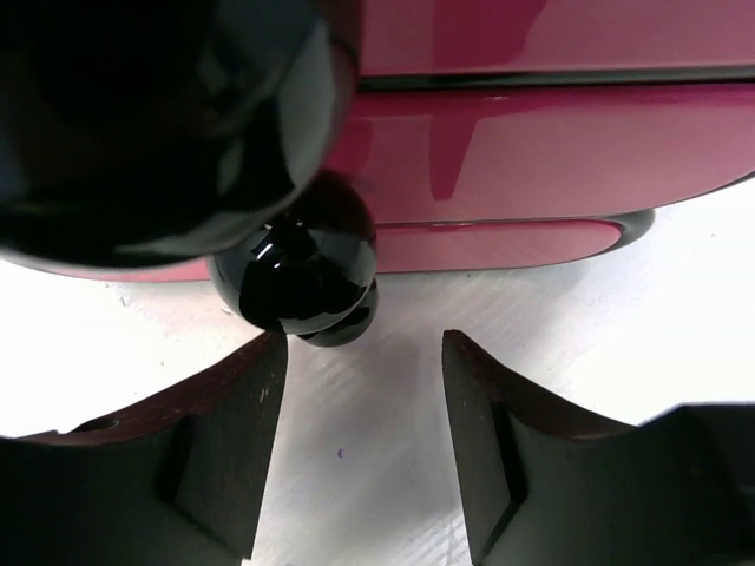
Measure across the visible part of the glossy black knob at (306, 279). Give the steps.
Physical size: about 3.0 cm
Endpoints: (250, 322), (373, 229)
Size in pixels = sqrt((373 - 250)^2 + (322 - 229)^2) = 154 px
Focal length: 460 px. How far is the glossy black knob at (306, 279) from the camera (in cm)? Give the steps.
Distance = focal length * physical size / size in pixels = 460 * 3.0 / 154 = 9.0 cm
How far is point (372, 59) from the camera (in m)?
0.063
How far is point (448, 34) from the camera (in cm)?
5.9
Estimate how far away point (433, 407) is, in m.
0.164
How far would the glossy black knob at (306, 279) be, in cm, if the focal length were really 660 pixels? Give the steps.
Distance = focal length * physical size / size in pixels = 660 * 3.0 / 154 = 12.9 cm
